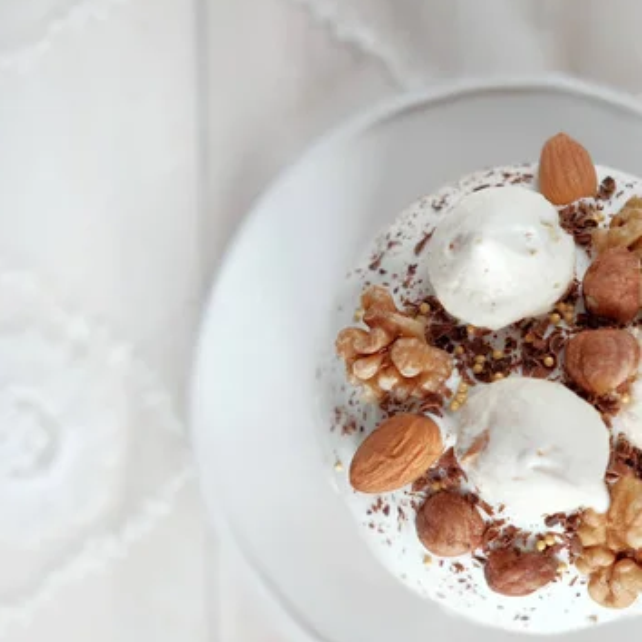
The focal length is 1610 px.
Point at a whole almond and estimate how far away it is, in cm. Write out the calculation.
Pixel: (396, 454)
Edge pixels: (352, 485), (436, 425)
Apparent size = sqrt((436 - 352)^2 + (485 - 425)^2) = 103 px
True size ≈ 2.3 cm
Depth = focal length * true size / apparent size = 1610 * 2.3 / 103 = 36.0 cm
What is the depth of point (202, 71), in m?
0.47
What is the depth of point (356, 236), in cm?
43.8
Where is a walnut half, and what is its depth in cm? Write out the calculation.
Pixel: (392, 350)
Edge pixels: (361, 316), (436, 392)
Apparent size = sqrt((436 - 361)^2 + (392 - 316)^2) = 107 px
True size ≈ 2.5 cm
Depth = focal length * true size / apparent size = 1610 * 2.5 / 107 = 37.6 cm
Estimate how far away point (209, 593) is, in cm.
47.4
